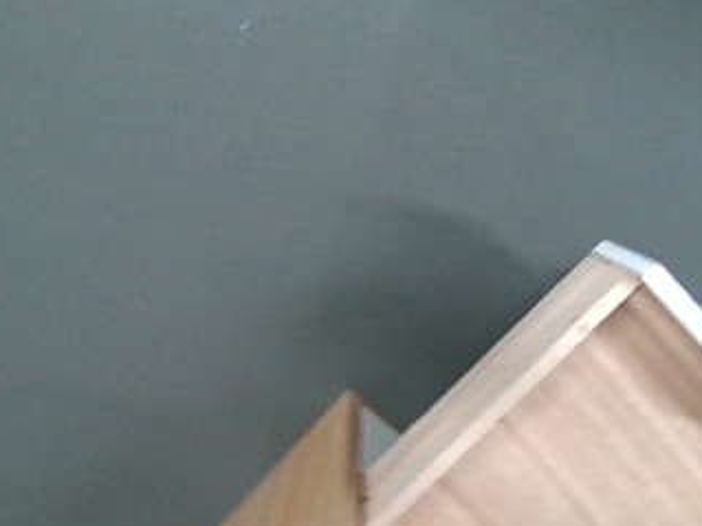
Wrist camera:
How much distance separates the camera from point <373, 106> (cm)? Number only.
56.0

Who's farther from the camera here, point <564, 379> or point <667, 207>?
point <667, 207>

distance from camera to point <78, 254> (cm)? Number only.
58.8

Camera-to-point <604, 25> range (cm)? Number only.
54.5

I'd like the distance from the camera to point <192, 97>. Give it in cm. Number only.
56.2

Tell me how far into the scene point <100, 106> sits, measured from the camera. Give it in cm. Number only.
56.5

